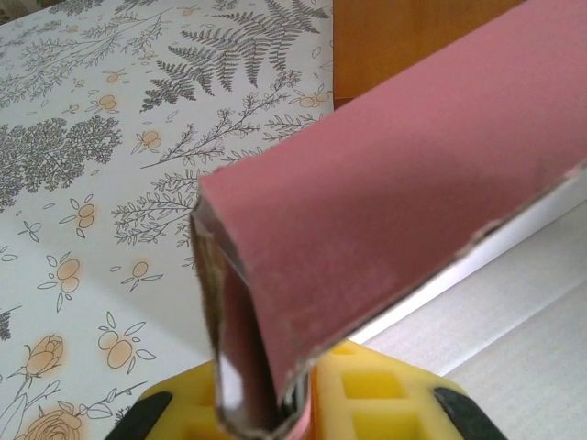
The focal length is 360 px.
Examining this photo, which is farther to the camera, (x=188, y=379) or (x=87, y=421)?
(x=87, y=421)

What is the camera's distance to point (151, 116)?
9.63 inches

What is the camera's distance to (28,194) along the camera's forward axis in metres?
0.225

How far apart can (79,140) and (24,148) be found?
0.042 metres

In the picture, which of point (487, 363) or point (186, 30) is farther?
point (186, 30)

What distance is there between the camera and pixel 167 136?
233mm

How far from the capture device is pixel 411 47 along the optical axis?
21.6 cm

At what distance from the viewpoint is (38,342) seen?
6.89 inches

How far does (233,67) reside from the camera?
0.846 feet

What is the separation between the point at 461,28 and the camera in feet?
0.713

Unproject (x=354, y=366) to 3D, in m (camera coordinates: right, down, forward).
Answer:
(0.012, 0.030, 0.072)

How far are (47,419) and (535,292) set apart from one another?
8.73 inches

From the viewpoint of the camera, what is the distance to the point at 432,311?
0.156 m

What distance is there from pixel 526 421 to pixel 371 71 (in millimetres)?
186

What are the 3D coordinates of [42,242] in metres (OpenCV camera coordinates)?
(-0.147, 0.013, 0.205)

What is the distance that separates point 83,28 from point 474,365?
38.8cm

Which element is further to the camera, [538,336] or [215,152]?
[215,152]
